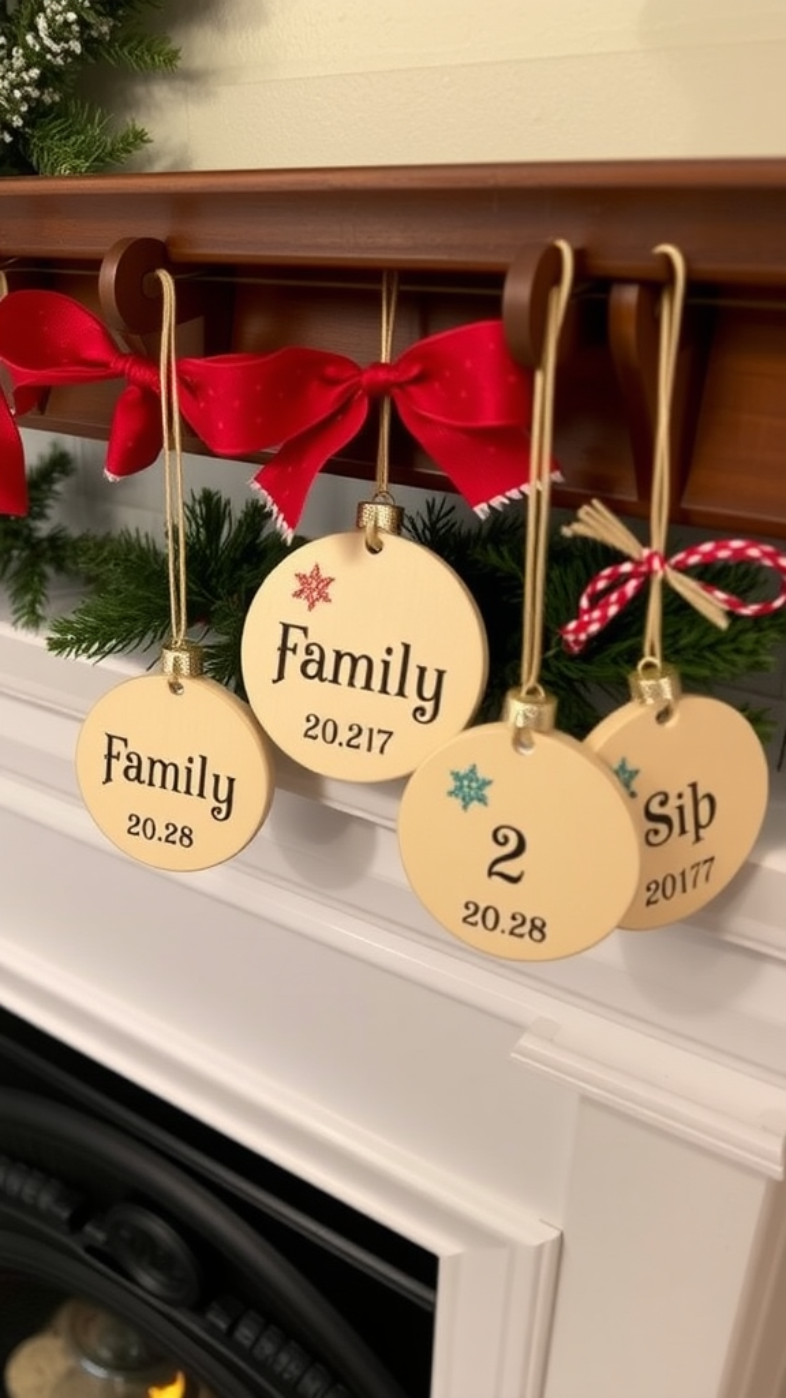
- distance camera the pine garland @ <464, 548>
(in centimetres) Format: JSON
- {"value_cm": 58.1}
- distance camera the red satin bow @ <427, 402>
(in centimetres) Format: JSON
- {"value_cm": 51.0}
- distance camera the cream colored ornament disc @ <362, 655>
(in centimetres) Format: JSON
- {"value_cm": 54.1}
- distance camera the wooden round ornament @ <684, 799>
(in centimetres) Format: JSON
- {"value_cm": 51.0}
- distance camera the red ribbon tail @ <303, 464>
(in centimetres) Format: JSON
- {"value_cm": 54.1}
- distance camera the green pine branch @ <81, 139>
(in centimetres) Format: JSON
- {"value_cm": 67.0}
